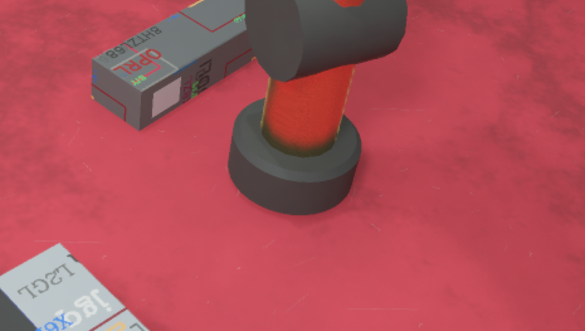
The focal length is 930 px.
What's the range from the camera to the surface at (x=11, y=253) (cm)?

49.1

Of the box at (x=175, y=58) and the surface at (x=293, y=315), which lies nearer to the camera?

surface at (x=293, y=315)

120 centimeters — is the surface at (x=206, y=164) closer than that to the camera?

yes

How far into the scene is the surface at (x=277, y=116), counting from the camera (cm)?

51.9

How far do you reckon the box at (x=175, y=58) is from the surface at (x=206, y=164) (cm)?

7.2

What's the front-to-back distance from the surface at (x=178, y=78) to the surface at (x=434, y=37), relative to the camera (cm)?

12.4

